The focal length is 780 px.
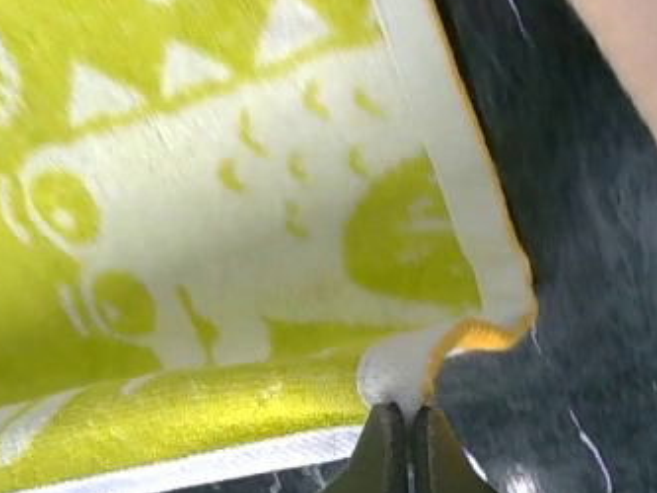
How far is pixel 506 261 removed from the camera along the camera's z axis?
0.212 meters

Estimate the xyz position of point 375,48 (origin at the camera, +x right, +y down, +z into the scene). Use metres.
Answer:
(0.012, -0.050, 0.200)

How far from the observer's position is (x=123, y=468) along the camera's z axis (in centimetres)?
21.7

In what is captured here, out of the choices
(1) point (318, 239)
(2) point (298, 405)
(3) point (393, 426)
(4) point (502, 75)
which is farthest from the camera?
(1) point (318, 239)

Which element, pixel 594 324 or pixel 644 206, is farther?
pixel 594 324

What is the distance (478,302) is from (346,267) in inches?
1.62

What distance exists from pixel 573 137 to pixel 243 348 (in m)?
0.130

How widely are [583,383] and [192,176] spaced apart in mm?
132

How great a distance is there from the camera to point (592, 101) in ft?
0.611

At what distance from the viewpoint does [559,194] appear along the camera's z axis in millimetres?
199

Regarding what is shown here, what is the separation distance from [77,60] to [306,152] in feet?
0.232

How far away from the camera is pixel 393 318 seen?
23.3 cm

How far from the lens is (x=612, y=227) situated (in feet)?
0.649

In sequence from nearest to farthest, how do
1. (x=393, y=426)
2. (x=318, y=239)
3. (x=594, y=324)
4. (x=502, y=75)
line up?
(x=393, y=426) → (x=502, y=75) → (x=594, y=324) → (x=318, y=239)

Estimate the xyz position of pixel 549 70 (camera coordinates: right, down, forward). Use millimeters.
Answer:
(54, -43, 187)

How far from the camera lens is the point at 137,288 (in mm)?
266

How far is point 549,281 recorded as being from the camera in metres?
0.211

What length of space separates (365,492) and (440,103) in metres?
0.126

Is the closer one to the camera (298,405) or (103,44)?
(298,405)

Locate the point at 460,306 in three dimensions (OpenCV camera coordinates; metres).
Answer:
(0.039, 0.018, 0.223)

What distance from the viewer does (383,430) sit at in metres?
0.125

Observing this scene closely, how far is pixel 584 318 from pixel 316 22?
0.108 metres
